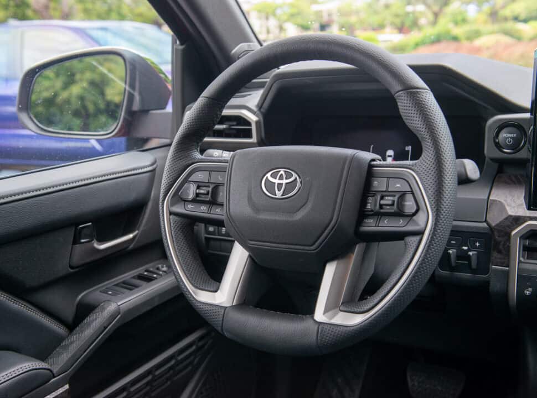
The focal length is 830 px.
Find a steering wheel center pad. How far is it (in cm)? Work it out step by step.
Position in the image: (298, 210)
Opposite edges: (225, 220), (362, 186)
Apparent size = sqrt((362 - 225)^2 + (220 - 186)^2) = 141 px
True size: about 16.5 cm
Depth = focal length * true size / apparent size = 830 * 16.5 / 141 = 97.1 cm
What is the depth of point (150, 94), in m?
1.492
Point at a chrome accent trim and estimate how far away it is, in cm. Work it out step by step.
Position in the image: (343, 272)
Opposite edges: (322, 321), (427, 199)
Apparent size = sqrt((427 - 322)^2 + (321 - 199)^2) = 161 px
True size: about 18.4 cm
Depth = focal length * true size / apparent size = 830 * 18.4 / 161 = 94.9 cm
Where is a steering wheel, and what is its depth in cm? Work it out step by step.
Position in the image: (310, 209)
Opposite edges: (188, 299), (440, 111)
Apparent size = sqrt((440 - 188)^2 + (299 - 111)^2) = 314 px
True size: about 36.4 cm
Depth = focal length * true size / apparent size = 830 * 36.4 / 314 = 96.2 cm
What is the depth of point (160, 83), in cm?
148.4
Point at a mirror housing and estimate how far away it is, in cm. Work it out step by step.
Position in the image: (134, 100)
Opposite edges: (16, 101), (169, 83)
Apparent size = sqrt((169 - 16)^2 + (101 - 83)^2) = 154 px
True size: about 27.1 cm
Depth = focal length * true size / apparent size = 830 * 27.1 / 154 = 146.1 cm
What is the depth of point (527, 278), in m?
1.035
